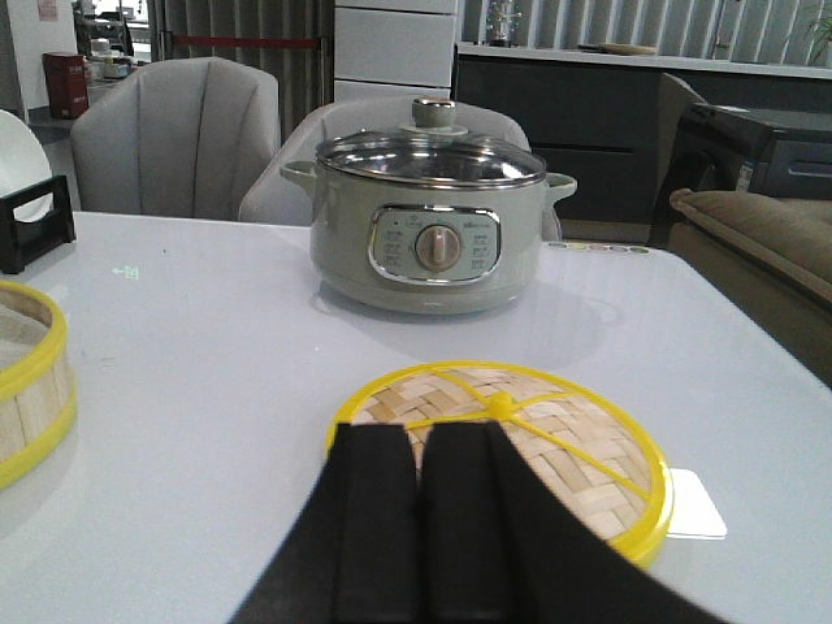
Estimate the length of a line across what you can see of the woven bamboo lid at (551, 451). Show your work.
True size ≈ 21.2 cm
Edge pixels: (374, 381), (671, 499)
Apparent size = √((671 − 374)² + (499 − 381)²) = 320 px
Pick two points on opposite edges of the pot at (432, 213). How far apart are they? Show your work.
True size ≈ 25.6 cm
Edge pixels: (317, 267), (544, 162)
Apparent size = √((544 − 317)² + (267 − 162)²) = 250 px
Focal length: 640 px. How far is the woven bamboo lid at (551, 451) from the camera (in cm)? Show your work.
Distance = focal length × true size ÷ apparent size = 640 × 21.2 ÷ 320 = 42.4 cm
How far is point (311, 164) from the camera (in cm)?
69.4
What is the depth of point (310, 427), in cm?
45.4
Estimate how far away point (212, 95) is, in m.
1.501
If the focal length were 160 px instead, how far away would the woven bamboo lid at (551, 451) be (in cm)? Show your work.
Distance = focal length × true size ÷ apparent size = 160 × 21.2 ÷ 320 = 10.6 cm
